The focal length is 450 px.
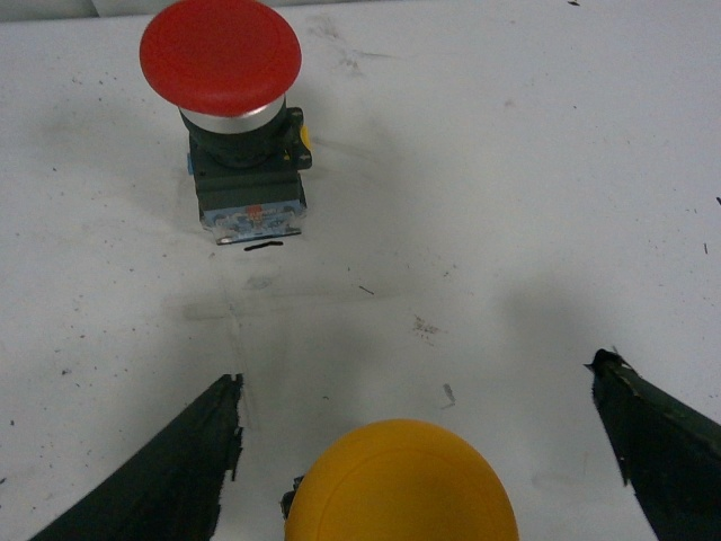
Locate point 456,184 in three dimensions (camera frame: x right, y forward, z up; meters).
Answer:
(0.040, 0.191, 0.039)

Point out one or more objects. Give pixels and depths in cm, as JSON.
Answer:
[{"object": "red-capped button", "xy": [222, 58], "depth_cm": 11.0}, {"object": "yellow button", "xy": [400, 486], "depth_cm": 7.2}]

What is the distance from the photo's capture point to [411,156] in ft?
0.637

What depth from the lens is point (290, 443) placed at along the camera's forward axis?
143 millimetres

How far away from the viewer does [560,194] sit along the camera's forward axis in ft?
0.638

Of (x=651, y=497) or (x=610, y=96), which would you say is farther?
(x=610, y=96)

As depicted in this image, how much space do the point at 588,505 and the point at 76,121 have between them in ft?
0.787

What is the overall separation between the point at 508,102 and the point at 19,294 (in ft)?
0.711

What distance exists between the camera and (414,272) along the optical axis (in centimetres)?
17.2

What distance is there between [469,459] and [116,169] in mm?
169

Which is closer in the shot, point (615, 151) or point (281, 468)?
point (281, 468)

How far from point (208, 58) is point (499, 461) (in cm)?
14.7

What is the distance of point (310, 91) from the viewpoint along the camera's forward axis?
0.203 m

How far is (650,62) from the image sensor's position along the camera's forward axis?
0.237 meters

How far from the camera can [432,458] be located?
2.94 inches

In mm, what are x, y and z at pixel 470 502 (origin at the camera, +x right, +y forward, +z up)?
(18, 72, -37)

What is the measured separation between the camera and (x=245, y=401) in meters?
0.147

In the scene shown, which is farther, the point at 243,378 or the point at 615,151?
the point at 615,151
